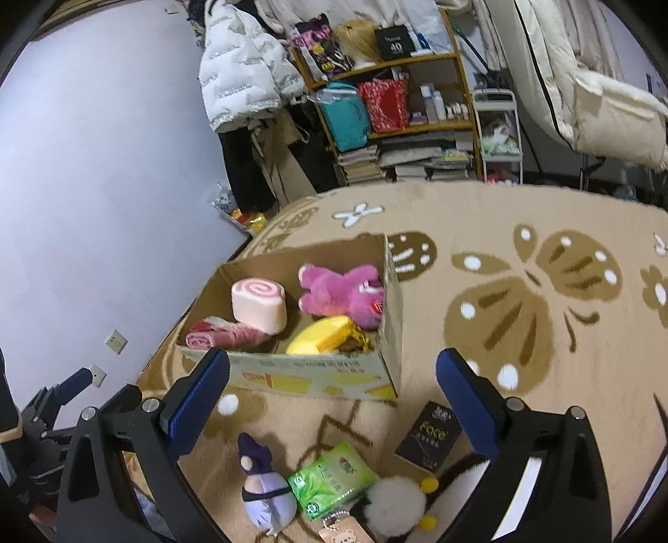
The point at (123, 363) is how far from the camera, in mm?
866

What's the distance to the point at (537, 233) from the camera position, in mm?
325

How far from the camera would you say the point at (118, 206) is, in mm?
832

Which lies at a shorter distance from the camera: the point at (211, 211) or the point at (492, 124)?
point at (492, 124)

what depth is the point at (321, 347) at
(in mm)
236

